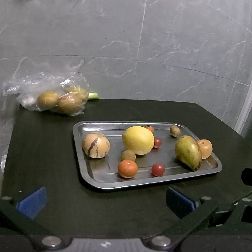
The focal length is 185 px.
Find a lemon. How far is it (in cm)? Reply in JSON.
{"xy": [138, 140], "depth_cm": 34.4}
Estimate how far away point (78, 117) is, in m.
0.49
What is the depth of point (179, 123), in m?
0.54
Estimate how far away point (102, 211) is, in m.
0.25
